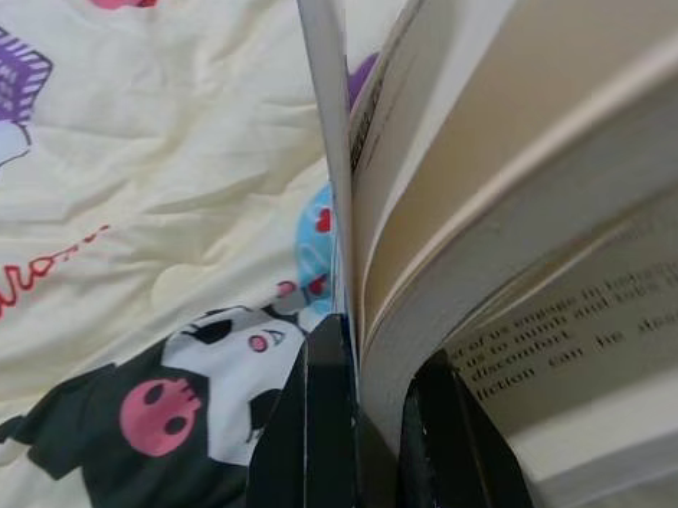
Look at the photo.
| farther of the spot at 674,390 and the spot at 46,163 | The spot at 46,163 |
| farther of the spot at 242,45 and the spot at 79,374 | The spot at 242,45 |
| distance the spot at 79,374 to the spot at 674,390 | 308 mm |
| measured depth of the spot at 20,19 | 474 mm |
